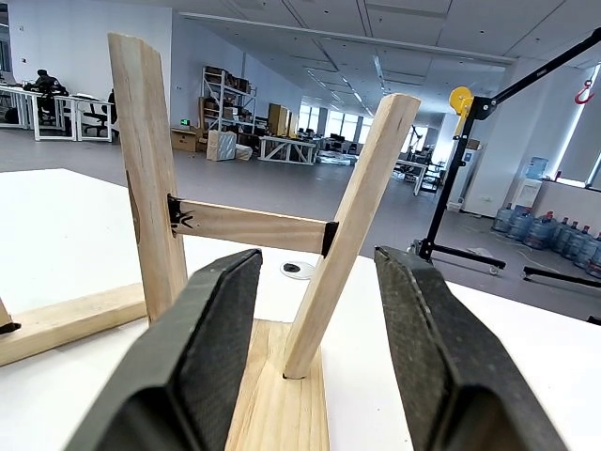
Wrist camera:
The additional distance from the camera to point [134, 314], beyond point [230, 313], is 20.1 cm.
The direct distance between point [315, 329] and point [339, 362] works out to 9.0 cm.
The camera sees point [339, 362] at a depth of 27.4 cm.
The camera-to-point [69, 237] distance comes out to 40.9 cm.
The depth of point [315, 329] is 20.6 cm.
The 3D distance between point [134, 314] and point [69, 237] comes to 23.3 cm.
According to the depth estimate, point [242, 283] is 8.5 cm from the camera.
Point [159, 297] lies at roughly 19.0 cm from the camera.
